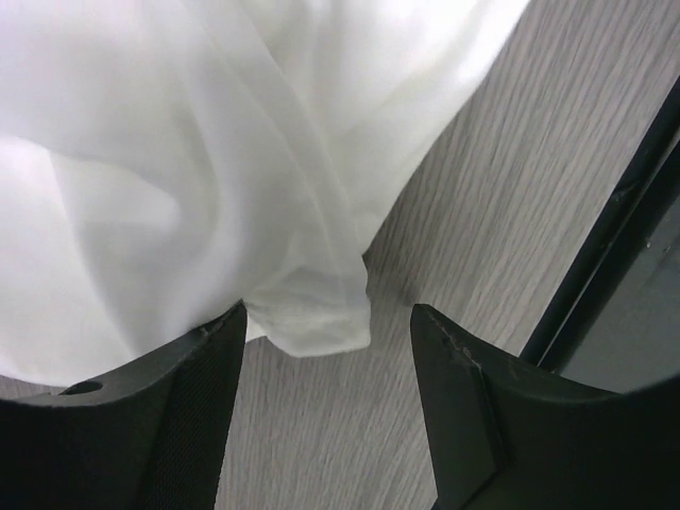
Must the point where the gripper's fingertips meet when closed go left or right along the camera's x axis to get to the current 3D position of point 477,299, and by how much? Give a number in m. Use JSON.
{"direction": "right", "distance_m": 0.053}

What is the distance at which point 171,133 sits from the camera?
0.104 meters

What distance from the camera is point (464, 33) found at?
0.103 meters

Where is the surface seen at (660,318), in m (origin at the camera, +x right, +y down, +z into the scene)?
(0.119, 0.023, 0.153)

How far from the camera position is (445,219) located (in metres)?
0.137

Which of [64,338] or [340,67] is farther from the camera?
[64,338]

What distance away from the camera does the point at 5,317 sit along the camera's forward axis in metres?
0.137

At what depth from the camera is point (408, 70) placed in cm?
10.8

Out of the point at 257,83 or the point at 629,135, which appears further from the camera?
the point at 629,135

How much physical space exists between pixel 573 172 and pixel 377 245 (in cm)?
6.5

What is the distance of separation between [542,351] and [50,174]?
180 mm

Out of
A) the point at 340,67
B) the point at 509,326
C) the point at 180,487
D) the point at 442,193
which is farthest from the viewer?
the point at 509,326

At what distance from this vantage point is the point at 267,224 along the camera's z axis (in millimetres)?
118

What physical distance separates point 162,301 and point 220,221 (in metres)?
0.034

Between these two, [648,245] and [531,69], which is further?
[648,245]

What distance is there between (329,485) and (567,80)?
0.679 ft

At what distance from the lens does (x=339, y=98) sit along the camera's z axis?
111mm

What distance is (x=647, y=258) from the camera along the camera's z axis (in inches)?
5.57

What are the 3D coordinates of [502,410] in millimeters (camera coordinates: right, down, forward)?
(28, 27, 72)

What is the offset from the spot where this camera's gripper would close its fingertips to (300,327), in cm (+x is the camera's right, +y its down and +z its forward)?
(-1.1, 0.6, -0.4)

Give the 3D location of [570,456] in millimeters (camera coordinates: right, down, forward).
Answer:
(31, 27, 55)

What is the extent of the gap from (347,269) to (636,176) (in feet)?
0.315

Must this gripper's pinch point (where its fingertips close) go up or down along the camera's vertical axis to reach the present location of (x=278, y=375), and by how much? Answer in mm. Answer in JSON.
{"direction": "down", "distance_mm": 32}

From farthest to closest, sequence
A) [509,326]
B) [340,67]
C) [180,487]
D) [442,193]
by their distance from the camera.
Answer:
[509,326] → [442,193] → [340,67] → [180,487]

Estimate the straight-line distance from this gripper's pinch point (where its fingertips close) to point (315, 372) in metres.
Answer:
0.039

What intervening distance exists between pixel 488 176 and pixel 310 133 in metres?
0.057

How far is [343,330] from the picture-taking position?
0.147 m
